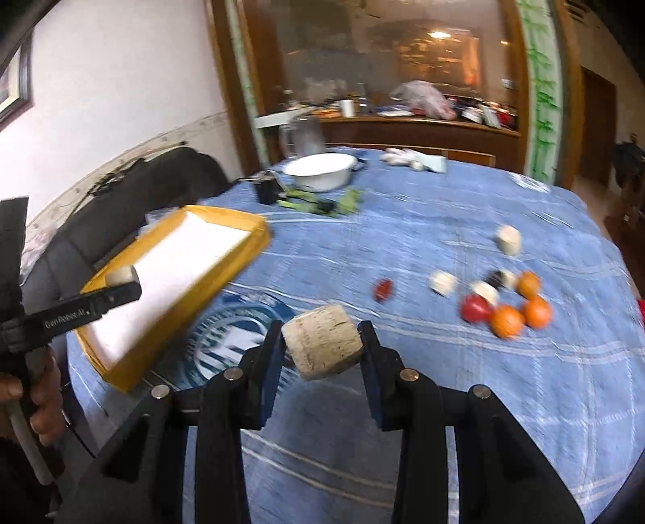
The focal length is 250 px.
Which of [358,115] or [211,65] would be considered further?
[211,65]

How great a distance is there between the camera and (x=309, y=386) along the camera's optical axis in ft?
0.63

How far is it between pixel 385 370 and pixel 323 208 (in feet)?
1.16

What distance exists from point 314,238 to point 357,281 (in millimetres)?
109

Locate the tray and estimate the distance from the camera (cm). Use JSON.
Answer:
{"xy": [241, 258], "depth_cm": 32.2}

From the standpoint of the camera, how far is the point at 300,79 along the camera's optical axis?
1064 millimetres

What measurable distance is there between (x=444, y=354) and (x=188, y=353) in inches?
10.18

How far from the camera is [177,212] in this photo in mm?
433

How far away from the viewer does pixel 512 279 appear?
226 mm

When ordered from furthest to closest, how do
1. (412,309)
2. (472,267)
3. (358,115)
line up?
(358,115), (472,267), (412,309)

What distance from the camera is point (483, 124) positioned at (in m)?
0.66

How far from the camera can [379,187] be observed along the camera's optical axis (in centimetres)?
47.0

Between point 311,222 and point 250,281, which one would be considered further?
point 311,222

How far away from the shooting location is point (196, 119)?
1.23m

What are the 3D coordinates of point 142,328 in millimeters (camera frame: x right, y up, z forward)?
(-236, -83, 263)

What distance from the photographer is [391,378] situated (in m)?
0.07

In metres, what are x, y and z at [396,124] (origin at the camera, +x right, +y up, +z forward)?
(0.292, 0.535, 0.795)

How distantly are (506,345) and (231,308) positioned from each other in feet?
0.98
